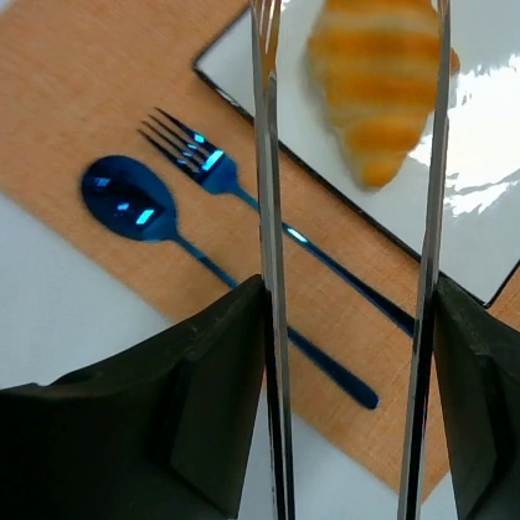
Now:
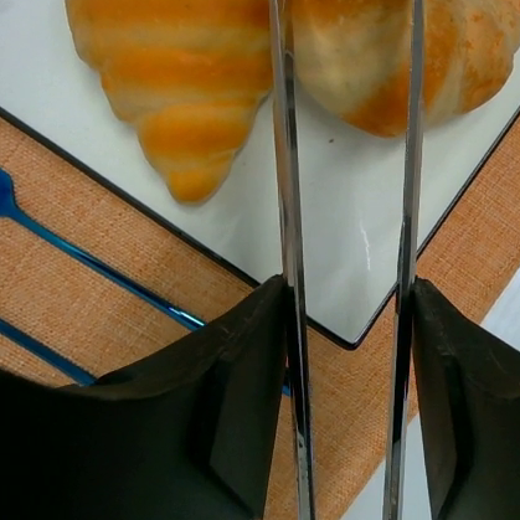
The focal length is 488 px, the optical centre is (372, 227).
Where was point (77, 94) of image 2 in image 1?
[297, 106]
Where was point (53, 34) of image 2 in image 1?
[285, 64]
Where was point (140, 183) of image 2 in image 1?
[334, 172]
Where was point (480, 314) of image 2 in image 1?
out of view
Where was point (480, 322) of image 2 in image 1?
out of view
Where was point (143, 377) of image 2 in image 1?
on the gripper
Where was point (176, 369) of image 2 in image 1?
on the gripper
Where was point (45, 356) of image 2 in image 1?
hidden
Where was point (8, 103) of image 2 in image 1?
[250, 110]
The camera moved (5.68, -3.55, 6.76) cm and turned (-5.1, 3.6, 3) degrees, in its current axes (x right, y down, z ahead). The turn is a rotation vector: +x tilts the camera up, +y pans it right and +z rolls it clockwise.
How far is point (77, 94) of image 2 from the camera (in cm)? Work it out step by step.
Match in image 1: (297, 106)
Lens distortion: small
With the camera's turn undone = (297, 106) rotated by (5.1, -3.6, -3) degrees = (255, 62)
Disparity in x = 255 - 77 = 178 px
Pixels from centre = 255 - 372 = -117 px
Depth = (focal length * move right - pixels from centre * move ahead) / disparity = (488 * 5.68 - (-117) * 6.76) / 178 = (2771.84 - (-790.92)) / 178 = 3562.76 / 178 = 20.0 cm
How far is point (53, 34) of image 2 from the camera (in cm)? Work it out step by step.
Match in image 1: (285, 64)
Lens distortion: small
With the camera's turn undone = (285, 64) rotated by (5.1, -3.6, -3) degrees = (239, 17)
Disparity in x = 239 - 53 = 186 px
Pixels from centre = 239 - 372 = -133 px
Depth = (focal length * move right - pixels from centre * move ahead) / disparity = (488 * 5.68 - (-133) * 6.76) / 186 = (2771.84 - (-899.08)) / 186 = 3670.92 / 186 = 19.7 cm
